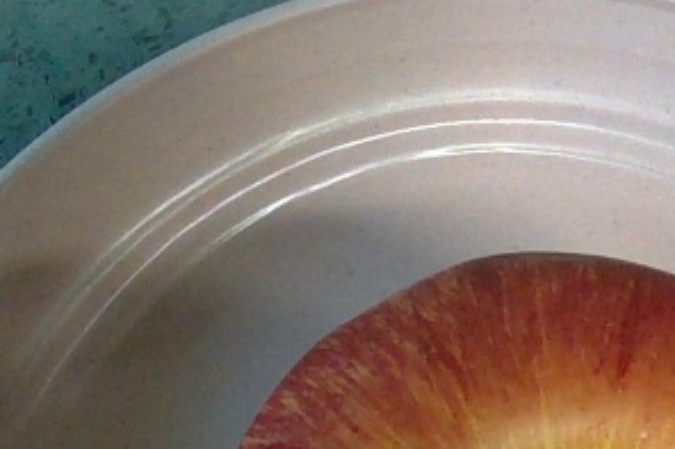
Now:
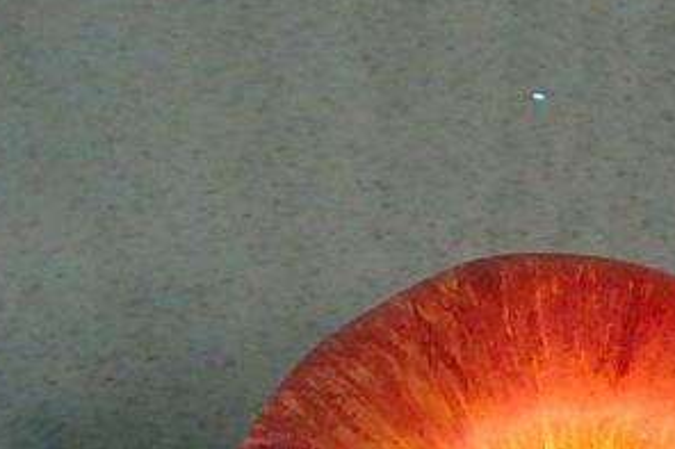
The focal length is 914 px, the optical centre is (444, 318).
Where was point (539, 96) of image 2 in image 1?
out of view
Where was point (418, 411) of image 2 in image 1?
moved
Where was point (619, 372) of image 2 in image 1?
moved
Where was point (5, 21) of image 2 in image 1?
out of view
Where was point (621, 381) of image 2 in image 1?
moved
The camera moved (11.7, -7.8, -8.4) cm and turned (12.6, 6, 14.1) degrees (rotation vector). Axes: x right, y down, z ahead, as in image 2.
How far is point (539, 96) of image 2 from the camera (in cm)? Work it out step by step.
In image 1: out of view, so can't triangulate
Depth: about 37.8 cm
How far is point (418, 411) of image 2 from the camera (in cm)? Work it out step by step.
In image 1: it moved, so can't triangulate
Depth: about 8.0 cm
